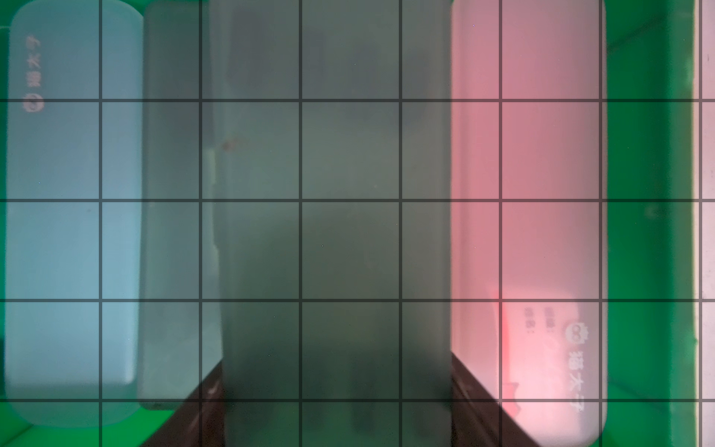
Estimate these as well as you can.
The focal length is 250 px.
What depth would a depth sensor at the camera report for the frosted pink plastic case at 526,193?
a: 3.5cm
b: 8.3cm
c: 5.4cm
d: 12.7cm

d

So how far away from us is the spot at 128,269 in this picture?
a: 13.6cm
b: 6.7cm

a

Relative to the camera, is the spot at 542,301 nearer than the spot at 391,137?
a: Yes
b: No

b

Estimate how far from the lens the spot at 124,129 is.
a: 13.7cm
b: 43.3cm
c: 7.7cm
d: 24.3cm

a

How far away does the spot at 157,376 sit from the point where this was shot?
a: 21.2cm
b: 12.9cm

b

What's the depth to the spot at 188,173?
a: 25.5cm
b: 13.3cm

b

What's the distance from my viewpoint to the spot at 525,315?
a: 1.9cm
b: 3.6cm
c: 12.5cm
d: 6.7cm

c

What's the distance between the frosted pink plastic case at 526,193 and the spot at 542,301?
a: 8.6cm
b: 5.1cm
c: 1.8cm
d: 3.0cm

b

